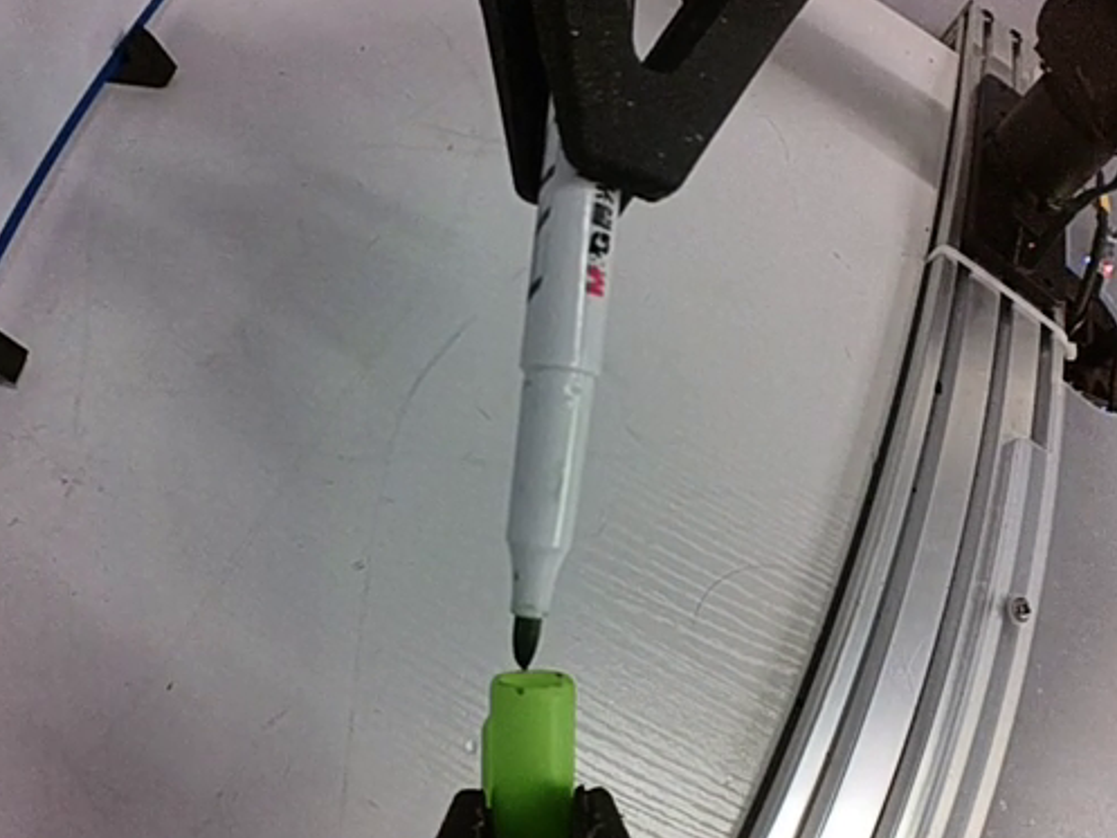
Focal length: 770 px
What would the marker measure tip to tip? Answer in millimeters. Format: JSON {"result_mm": 61}
